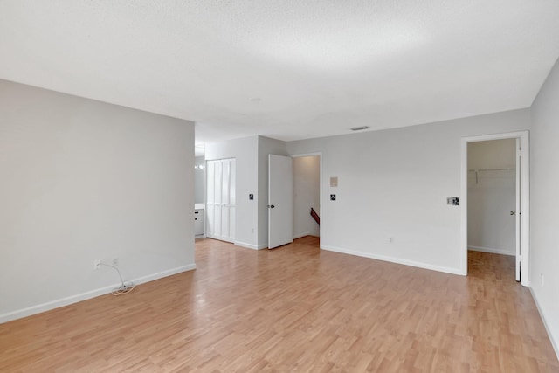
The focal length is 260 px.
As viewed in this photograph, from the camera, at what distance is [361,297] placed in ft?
10.5

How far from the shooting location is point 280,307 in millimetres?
2945

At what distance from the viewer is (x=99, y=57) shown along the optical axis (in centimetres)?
214

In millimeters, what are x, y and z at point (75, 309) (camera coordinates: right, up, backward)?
(-2294, -1385, -2887)

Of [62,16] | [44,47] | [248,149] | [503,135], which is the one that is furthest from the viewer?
[248,149]

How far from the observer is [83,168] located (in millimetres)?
3133

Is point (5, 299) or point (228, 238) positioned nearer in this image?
point (5, 299)

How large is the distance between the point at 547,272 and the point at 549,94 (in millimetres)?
1685

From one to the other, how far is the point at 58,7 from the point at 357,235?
5023 millimetres

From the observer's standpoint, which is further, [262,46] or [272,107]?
[272,107]

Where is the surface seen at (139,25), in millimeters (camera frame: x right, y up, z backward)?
(-936, 1073, -1713)

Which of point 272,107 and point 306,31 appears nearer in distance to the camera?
point 306,31

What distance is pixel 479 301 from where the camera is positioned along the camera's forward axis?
121 inches

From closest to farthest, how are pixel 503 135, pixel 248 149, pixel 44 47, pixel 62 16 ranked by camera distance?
pixel 62 16 → pixel 44 47 → pixel 503 135 → pixel 248 149

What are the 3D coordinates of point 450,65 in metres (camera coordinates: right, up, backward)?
(1.50, 1.06, -2.25)

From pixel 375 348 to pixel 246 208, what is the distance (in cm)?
387

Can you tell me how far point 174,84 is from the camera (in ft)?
8.86

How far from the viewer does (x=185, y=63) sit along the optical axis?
2238 mm

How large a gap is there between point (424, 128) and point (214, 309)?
13.9 ft

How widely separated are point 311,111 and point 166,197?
8.32 ft

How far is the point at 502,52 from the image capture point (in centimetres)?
204

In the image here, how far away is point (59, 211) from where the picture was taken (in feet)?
9.69

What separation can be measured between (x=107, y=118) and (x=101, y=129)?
0.17 m
